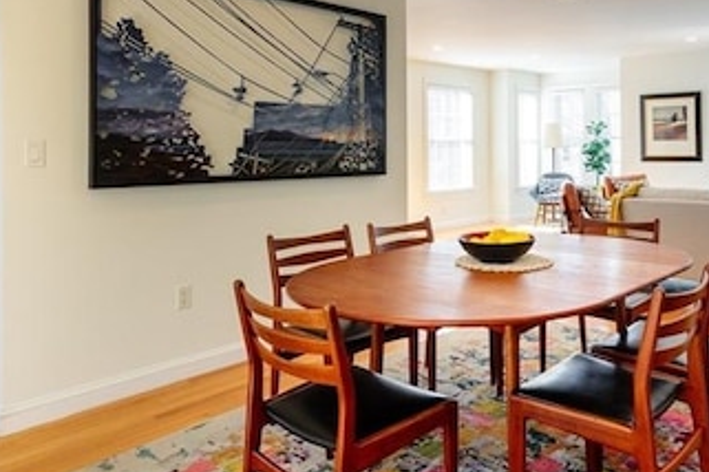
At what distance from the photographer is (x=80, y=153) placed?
3145 mm

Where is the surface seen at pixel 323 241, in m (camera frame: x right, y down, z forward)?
(-0.13, 0.01, 3.03)

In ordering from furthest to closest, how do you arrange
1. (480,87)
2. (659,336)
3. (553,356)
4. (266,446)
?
(480,87), (553,356), (266,446), (659,336)

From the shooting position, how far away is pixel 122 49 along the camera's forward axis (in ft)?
10.3

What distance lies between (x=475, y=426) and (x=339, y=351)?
1424mm

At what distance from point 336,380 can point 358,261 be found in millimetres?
1015

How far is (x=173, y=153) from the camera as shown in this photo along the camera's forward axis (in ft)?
11.1

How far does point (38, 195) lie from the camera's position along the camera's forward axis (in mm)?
3065

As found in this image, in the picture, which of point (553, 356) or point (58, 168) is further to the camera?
point (553, 356)

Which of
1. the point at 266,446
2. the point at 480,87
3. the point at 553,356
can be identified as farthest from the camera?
the point at 480,87

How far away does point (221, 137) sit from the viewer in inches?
140

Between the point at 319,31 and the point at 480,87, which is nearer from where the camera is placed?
the point at 319,31

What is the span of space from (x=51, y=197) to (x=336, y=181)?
1629 mm

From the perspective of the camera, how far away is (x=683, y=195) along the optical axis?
4600 millimetres

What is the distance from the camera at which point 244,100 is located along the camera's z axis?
3596 mm

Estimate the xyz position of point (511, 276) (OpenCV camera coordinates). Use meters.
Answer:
(0.56, 0.14, 2.28)

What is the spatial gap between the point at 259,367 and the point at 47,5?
6.67ft

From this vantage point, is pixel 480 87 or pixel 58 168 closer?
pixel 58 168

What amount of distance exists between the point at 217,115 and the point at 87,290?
3.39 feet

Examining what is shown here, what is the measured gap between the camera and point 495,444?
2.68m

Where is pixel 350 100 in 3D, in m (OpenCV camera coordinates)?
(-0.02, -0.87, 4.10)

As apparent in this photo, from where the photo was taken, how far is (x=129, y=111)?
3.20 metres

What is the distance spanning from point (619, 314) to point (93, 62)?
8.33 feet
